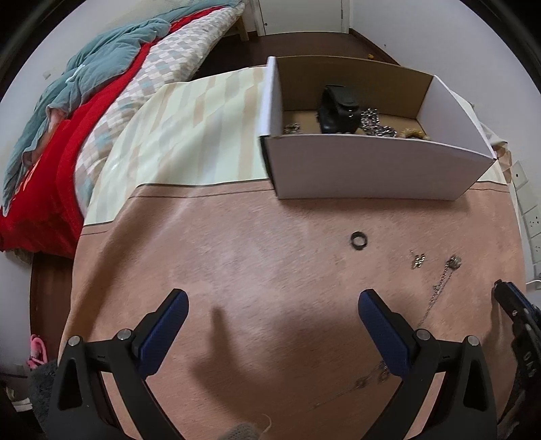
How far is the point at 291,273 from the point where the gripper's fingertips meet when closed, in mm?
20

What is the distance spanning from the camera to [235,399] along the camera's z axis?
0.374ft

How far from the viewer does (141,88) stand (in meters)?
0.29

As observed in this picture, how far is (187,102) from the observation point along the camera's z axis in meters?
0.24

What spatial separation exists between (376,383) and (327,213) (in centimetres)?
13.9

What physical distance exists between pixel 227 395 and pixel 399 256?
6.61 inches

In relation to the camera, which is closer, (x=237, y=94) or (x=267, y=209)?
(x=267, y=209)

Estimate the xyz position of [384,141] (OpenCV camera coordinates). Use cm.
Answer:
(6.2, -4.8, 9.4)

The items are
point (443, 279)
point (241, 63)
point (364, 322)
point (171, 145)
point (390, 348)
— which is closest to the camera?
point (390, 348)

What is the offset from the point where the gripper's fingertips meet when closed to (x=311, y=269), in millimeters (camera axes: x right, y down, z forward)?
(28, -6, 13)

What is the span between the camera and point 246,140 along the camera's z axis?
0.634 ft

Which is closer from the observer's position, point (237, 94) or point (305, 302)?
point (305, 302)

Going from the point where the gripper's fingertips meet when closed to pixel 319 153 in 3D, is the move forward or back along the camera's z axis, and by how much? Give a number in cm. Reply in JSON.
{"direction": "back", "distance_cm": 2.0}

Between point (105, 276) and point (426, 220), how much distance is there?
29.7 cm

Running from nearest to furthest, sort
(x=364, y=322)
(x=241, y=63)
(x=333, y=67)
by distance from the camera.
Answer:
(x=364, y=322), (x=333, y=67), (x=241, y=63)

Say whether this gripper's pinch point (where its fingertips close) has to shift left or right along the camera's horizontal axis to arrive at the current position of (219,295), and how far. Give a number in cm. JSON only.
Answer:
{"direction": "left", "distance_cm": 3.8}

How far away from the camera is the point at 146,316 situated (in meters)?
0.08

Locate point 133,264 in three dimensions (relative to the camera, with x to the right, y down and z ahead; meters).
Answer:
(-0.129, 0.033, 0.160)

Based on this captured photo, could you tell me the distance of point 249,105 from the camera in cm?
20.0

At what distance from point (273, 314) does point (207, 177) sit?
13.3cm

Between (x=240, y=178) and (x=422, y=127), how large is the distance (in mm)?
221

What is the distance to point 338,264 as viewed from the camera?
14.2 centimetres

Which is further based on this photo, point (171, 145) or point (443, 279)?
point (171, 145)

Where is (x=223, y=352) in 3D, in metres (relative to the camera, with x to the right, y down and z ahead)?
(-0.035, 0.090, 0.129)

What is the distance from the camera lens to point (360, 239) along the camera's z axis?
0.15 meters

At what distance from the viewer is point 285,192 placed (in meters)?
0.16

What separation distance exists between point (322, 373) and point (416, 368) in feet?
0.29
